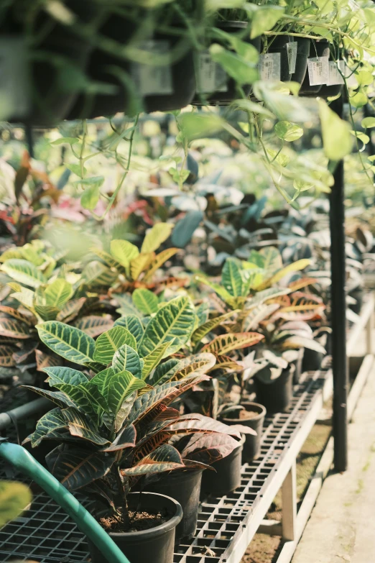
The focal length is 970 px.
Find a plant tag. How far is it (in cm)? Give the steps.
Pixel: (152, 72)
Edges: (152, 95), (154, 39)
Span in pixels = √((154 - 152)² + (95 - 39)²) = 56 px
Real span ≈ 9.0 cm
Depth = focal length · real span / span in pixels = 970 · 9.0 / 56 = 155.9 cm
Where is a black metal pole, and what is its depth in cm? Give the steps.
Pixel: (338, 311)
Edges: (338, 98), (341, 469)
Span in pixels = √((341 - 338)² + (469 - 98)²) = 371 px
Real span ≈ 128.1 cm
Depth = focal length · real span / span in pixels = 970 · 128.1 / 371 = 334.9 cm
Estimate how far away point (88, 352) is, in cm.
242.6
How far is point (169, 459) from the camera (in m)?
2.141
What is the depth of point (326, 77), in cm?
226.3
